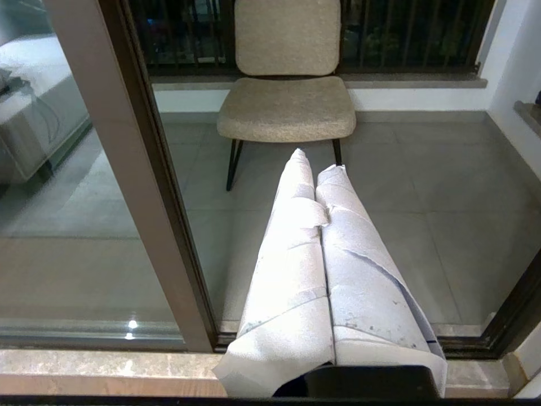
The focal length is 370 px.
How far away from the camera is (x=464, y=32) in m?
2.033

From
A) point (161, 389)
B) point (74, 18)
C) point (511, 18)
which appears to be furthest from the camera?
point (511, 18)

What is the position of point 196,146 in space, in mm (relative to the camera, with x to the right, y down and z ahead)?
(-436, -325, 2172)

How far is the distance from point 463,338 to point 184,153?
5.484 feet

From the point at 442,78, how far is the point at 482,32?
0.310 m

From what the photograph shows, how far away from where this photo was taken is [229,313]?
54.22 inches

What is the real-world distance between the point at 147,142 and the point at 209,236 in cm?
102.0

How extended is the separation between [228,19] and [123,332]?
1.749m

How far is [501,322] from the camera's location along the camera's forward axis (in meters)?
1.047

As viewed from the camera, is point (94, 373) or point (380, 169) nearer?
point (94, 373)

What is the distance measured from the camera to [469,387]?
1.079 metres

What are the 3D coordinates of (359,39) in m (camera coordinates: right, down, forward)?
(0.525, -0.954, 2.115)

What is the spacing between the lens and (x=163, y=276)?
946mm

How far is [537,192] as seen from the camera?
1.700 m

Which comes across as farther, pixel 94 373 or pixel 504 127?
pixel 504 127

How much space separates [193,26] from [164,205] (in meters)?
1.735

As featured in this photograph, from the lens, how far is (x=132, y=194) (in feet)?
2.477

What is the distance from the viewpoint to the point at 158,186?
74.4 centimetres

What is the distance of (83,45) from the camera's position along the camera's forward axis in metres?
0.550

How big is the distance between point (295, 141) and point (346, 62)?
0.911 meters

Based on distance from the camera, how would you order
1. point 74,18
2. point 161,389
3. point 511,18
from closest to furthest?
point 74,18 → point 161,389 → point 511,18

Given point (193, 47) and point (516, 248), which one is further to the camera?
point (193, 47)

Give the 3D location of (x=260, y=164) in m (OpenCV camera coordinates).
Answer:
(-0.055, -0.207, 2.027)
